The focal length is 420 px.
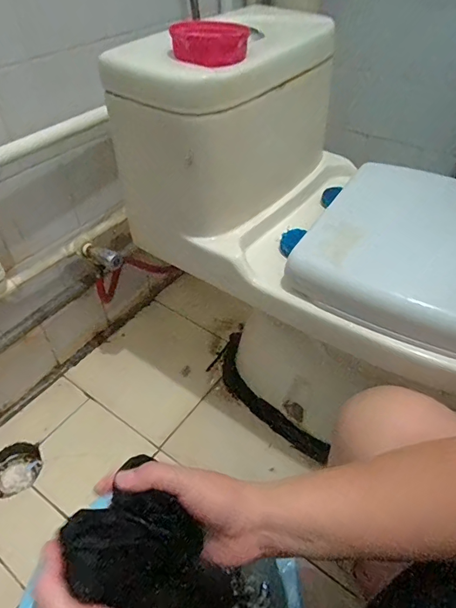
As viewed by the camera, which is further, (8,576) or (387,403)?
(8,576)

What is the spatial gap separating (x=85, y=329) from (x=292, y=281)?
622mm

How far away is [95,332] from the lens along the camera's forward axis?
1.015 metres

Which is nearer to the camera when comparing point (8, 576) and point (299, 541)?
point (299, 541)

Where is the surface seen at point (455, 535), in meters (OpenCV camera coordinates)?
(0.163, 0.166, 0.298)

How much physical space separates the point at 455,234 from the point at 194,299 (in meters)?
0.628

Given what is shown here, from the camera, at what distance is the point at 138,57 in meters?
0.514

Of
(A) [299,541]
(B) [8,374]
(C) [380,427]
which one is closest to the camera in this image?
(A) [299,541]

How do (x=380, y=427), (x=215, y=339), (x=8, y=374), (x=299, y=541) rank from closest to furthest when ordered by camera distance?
1. (x=299, y=541)
2. (x=380, y=427)
3. (x=8, y=374)
4. (x=215, y=339)

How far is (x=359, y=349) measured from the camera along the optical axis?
1.733 feet

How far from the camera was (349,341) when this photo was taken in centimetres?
52.9

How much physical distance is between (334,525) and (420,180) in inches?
23.22

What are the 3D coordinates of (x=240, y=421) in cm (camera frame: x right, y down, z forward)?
(2.6, 24.4, 87.2)

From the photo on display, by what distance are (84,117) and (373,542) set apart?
59.4 centimetres

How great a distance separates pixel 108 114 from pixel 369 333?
1.453ft

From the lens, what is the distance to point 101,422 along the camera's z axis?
0.891 m

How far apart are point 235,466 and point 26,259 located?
0.554m

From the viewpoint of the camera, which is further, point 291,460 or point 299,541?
point 291,460

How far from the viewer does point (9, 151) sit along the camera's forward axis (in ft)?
1.943

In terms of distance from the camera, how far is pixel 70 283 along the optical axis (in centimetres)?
86.5

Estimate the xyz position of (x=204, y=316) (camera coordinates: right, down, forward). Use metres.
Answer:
(-0.060, 0.034, 1.094)

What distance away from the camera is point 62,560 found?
27.4 cm

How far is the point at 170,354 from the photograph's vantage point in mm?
1002
